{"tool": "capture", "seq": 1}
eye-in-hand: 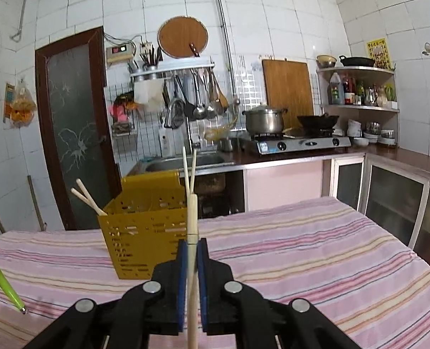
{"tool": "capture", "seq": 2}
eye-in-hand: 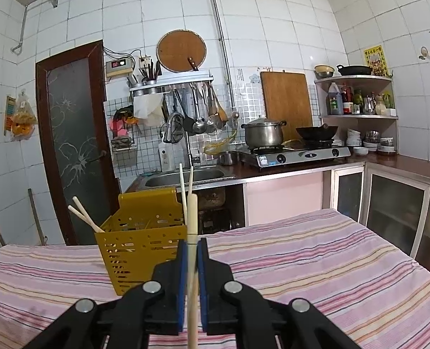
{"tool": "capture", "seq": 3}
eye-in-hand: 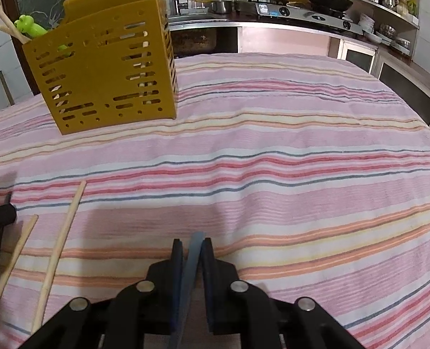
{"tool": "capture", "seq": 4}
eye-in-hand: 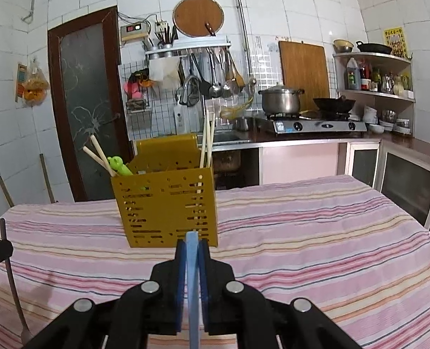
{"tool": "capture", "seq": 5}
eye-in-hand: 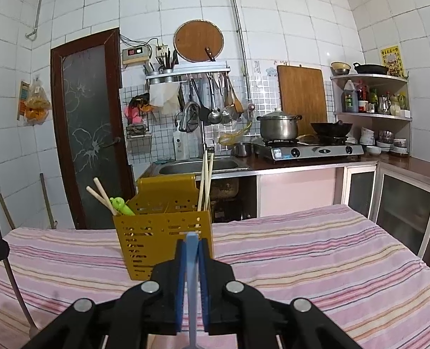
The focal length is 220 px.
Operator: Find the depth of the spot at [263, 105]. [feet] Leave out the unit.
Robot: 5.2
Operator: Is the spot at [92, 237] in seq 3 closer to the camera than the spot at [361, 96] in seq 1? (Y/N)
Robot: Y
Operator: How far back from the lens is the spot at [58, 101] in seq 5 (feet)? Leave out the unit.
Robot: 4.6
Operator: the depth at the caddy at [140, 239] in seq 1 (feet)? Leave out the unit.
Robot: 1.0
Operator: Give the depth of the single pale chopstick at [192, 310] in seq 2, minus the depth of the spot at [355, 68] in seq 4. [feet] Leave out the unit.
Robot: -4.2
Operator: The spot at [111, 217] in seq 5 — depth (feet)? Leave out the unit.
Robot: 5.5
